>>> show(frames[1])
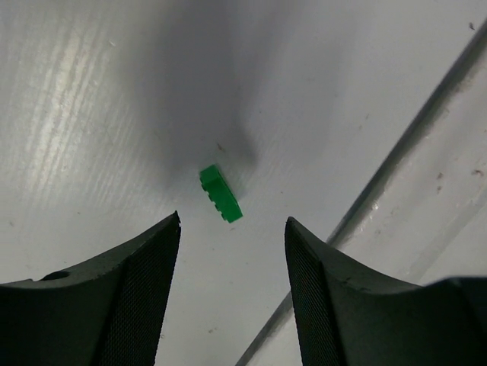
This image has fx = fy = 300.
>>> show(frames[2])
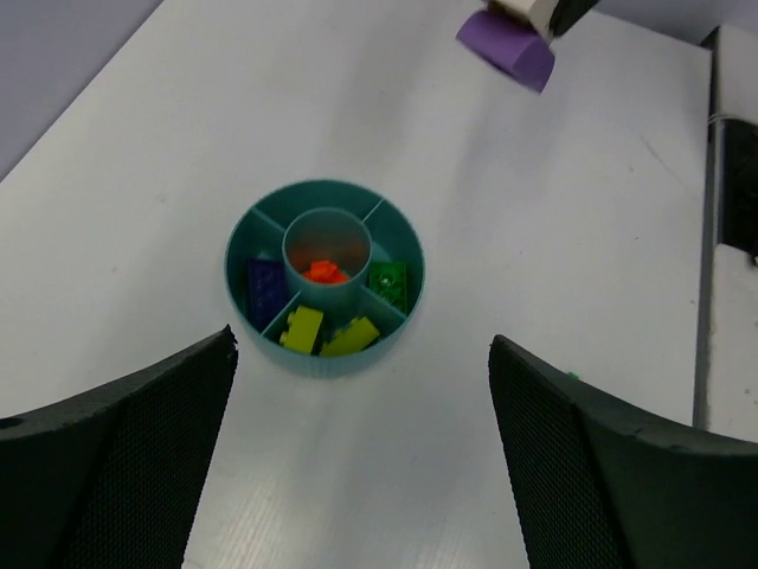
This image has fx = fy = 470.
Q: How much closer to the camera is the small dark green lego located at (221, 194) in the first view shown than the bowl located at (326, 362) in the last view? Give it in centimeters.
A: 15.4 cm.
